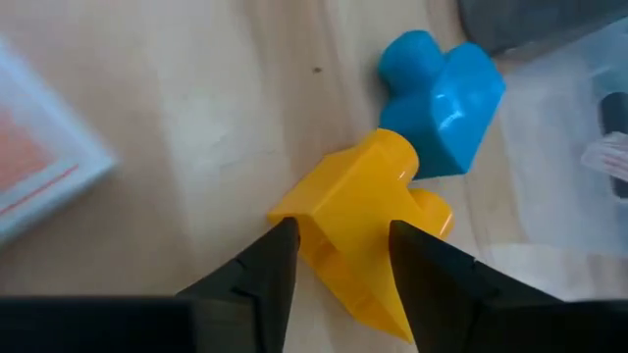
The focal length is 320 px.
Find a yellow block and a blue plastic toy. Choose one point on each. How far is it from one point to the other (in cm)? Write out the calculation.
Yellow block: at (345, 202), depth ≈ 10.3 cm
Blue plastic toy: at (447, 86), depth ≈ 13.7 cm
Gap across the image ≈ 6.7 cm
Depth gap = 13.7 − 10.3 = 3.4 cm
Total distance = √(gap across the image² + depth gap²) = √(6.7² + 3.4²) = 7.5 cm
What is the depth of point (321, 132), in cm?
13.7
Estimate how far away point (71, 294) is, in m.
0.087
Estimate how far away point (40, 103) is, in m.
0.073
